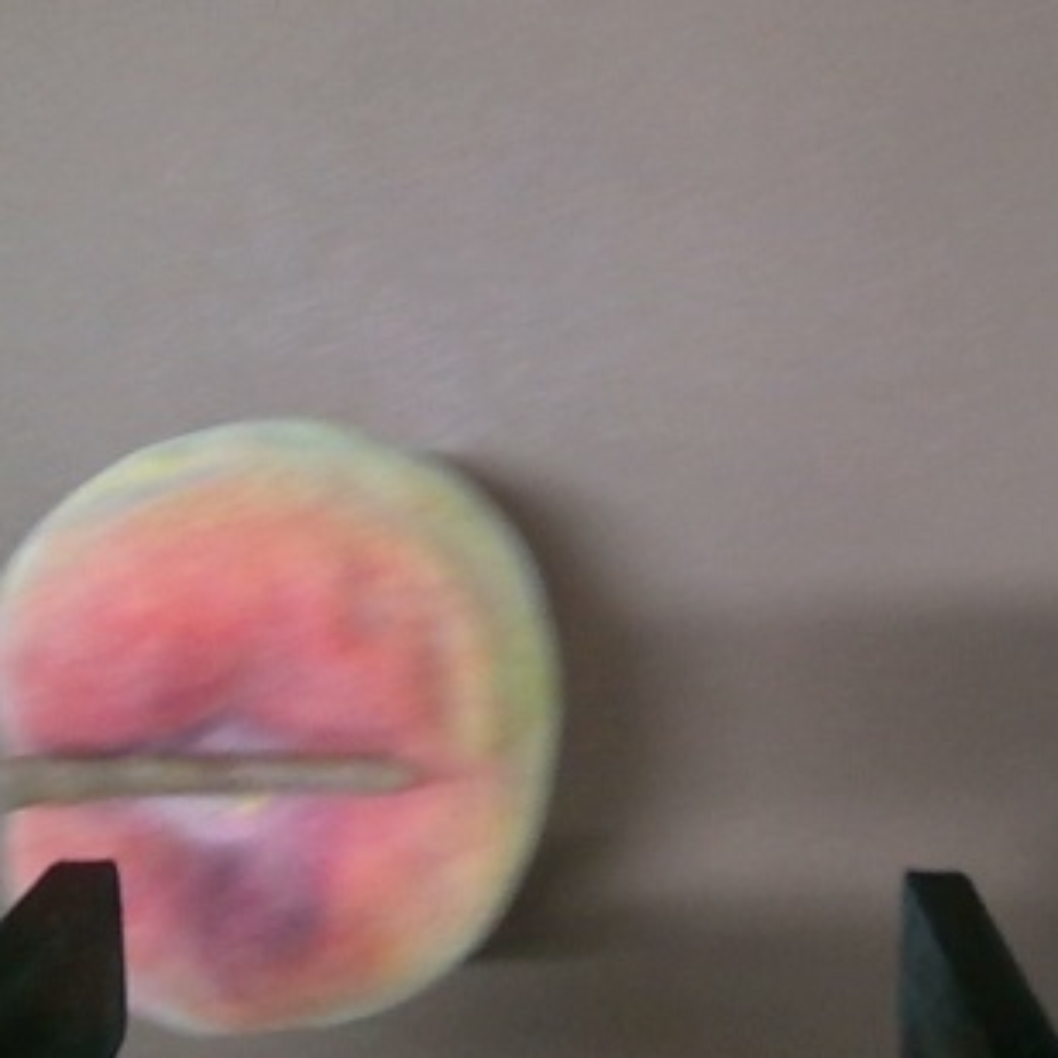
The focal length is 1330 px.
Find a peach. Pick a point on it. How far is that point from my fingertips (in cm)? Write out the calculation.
Where the fingertips would meet: at (522, 901), depth: about 16.4 cm
Peach: at (266, 712), depth: about 16.1 cm
Ahead = object depth - fingertip depth = 16.1 - 16.4 = -0.3 cm
Right of the fingertips: about -3.1 cm
Down from the fingertips: about -2.4 cm
Straight-line distance = sqrt(ahead^2 + right^2 + down^2) = sqrt((-0.3)^2 + (-3.1)^2 + (-2.4)^2) = 3.9 cm
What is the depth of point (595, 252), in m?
0.23
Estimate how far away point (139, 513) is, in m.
0.17
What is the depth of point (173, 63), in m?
0.24
